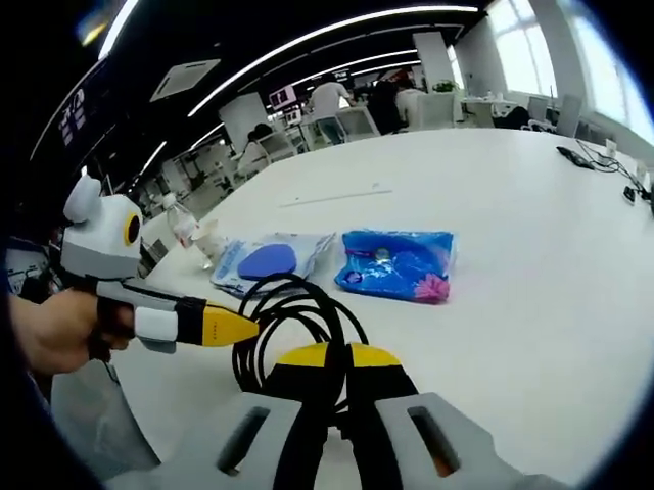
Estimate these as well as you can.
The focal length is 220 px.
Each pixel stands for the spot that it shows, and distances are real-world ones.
The straight-line distance between pixel column 223, row 113 and pixel column 428, row 192 is 5.941 m.
In camera coordinates, pixel column 223, row 113 has a depth of 4.164 m.
Relative to pixel column 193, row 359, pixel column 428, row 192 is further back by 0.144 m.
The camera is separated from pixel column 485, row 293 by 0.178 m.
The range from the camera to pixel column 393, row 228 is 0.310 m.
Pixel column 278, row 217 is at a depth of 0.473 m.
Straight-line distance, pixel column 193, row 359 to pixel column 485, row 293: 0.365 m.
